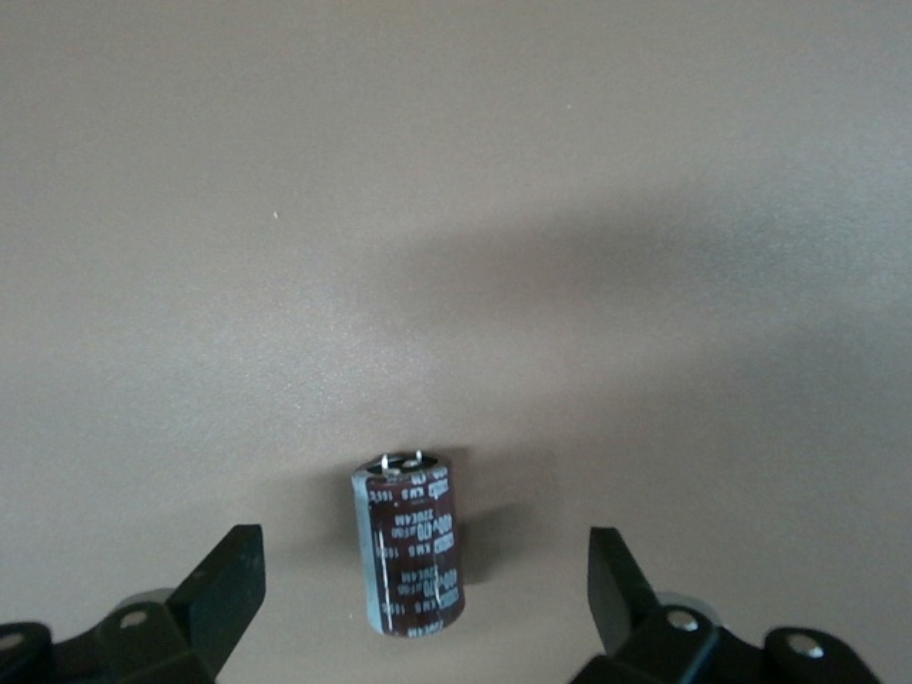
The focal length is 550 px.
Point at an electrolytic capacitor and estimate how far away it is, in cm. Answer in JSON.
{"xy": [403, 490], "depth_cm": 15.5}
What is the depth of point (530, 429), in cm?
17.7
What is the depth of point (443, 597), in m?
0.16
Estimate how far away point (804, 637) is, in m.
0.10
